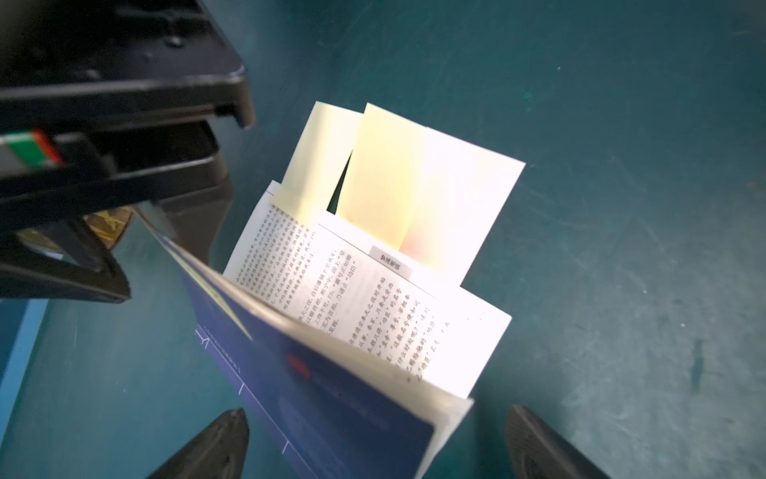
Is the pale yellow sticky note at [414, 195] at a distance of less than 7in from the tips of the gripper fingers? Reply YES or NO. YES
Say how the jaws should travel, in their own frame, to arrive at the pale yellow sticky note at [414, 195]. 0.8in right, 1.7in up, 3.5in forward
